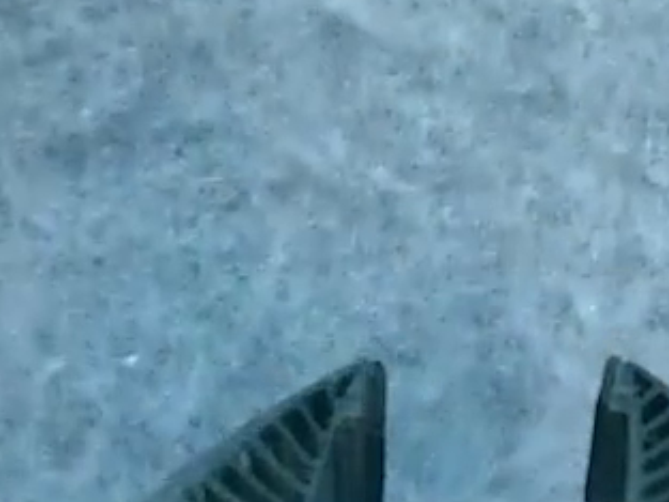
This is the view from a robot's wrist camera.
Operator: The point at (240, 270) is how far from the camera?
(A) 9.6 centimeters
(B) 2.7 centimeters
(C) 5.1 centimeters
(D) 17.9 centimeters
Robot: (D) 17.9 centimeters
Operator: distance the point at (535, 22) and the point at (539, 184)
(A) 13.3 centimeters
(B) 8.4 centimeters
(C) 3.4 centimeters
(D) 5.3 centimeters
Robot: (C) 3.4 centimeters
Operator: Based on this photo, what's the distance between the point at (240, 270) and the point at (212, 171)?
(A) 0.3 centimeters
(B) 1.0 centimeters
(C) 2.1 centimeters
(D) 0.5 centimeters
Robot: (C) 2.1 centimeters
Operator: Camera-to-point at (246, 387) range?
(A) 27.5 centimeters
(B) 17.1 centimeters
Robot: (B) 17.1 centimeters
